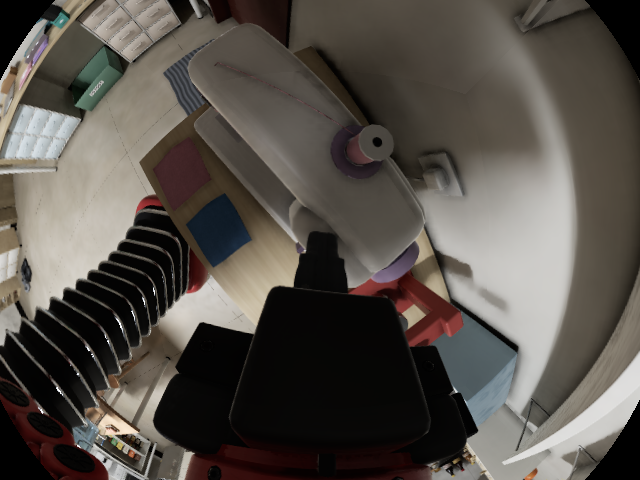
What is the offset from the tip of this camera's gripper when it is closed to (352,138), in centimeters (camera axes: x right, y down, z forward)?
(2.8, -9.2, 0.8)

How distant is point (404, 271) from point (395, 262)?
0.02 meters

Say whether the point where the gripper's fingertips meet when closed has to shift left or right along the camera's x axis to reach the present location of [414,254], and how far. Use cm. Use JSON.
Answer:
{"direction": "right", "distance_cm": 11.4}

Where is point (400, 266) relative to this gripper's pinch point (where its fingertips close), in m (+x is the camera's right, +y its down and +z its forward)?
(0.094, 0.030, 0.073)

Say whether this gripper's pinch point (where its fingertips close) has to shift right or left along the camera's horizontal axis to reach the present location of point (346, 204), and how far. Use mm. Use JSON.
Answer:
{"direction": "right", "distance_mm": 23}

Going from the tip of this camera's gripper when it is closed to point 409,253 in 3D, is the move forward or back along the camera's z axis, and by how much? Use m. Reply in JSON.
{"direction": "forward", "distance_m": 0.073}

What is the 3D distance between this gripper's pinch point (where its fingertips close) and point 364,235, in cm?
5.4

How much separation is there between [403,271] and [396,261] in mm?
18

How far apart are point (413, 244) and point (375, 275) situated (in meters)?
0.06

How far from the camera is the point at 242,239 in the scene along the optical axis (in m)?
0.45

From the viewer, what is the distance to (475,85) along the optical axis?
0.16m

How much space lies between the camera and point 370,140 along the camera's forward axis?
141 mm

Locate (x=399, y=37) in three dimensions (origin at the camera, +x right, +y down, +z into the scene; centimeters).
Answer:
(11.4, -29.0, 19.6)

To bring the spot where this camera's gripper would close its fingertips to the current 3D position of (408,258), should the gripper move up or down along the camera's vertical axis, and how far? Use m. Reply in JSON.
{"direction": "down", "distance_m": 0.021}

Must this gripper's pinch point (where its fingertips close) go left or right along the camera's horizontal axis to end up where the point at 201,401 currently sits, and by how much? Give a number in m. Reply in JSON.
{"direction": "left", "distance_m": 0.029}

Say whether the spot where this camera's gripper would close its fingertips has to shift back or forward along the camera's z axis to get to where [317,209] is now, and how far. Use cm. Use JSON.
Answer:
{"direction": "forward", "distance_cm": 3.1}

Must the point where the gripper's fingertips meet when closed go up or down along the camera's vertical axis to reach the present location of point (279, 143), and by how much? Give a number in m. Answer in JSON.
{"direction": "up", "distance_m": 0.086}

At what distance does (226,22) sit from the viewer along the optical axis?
0.82 meters

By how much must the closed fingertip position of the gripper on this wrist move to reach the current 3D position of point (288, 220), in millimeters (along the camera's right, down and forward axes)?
(-59, -37, 224)

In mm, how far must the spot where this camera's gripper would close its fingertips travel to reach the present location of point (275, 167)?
83
